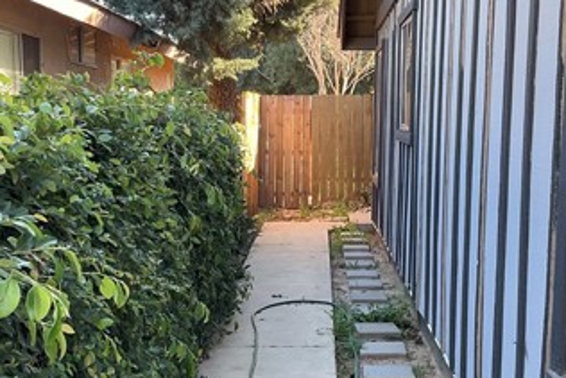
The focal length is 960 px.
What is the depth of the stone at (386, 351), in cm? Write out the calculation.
Edges: (360, 350), (406, 350)
Real size ≈ 30.7 cm
Size in pixels = 406 - 360 = 46 px
Depth = focal length × real size / size in pixels = 960 × 30.7 / 46 = 640.7 cm
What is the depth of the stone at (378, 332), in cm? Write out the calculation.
Edges: (355, 331), (401, 331)
Real size ≈ 33.0 cm
Size in pixels = 401 - 355 = 46 px
Depth = focal length × real size / size in pixels = 960 × 33.0 / 46 = 688.7 cm
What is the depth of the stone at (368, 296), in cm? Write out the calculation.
Edges: (348, 296), (387, 296)
Real size ≈ 32.9 cm
Size in pixels = 387 - 348 = 39 px
Depth = focal length × real size / size in pixels = 960 × 32.9 / 39 = 809.8 cm
